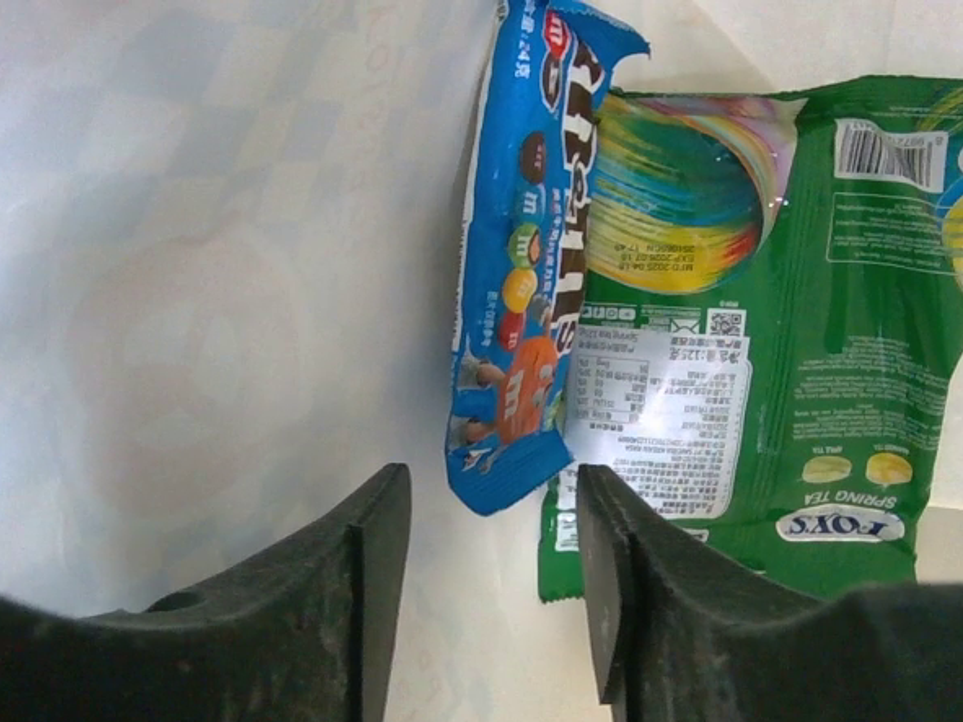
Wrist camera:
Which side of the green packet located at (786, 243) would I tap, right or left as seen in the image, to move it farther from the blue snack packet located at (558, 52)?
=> Left
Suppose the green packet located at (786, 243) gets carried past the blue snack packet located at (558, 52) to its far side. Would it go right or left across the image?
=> Left
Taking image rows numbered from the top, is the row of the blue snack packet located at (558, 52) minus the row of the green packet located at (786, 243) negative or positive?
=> Negative
